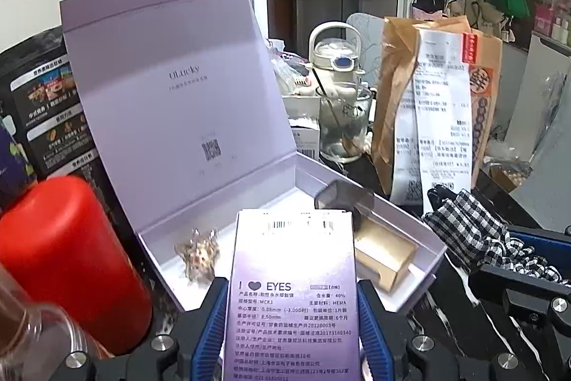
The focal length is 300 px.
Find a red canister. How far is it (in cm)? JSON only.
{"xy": [65, 263], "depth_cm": 15.7}
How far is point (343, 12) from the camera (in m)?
2.54
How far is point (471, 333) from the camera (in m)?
0.24
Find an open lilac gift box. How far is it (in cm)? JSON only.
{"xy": [306, 190], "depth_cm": 39.7}
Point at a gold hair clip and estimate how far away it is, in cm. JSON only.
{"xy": [198, 253], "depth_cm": 28.7}
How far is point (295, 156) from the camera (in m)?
0.38
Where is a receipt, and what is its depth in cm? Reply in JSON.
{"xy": [438, 111], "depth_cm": 31.8}
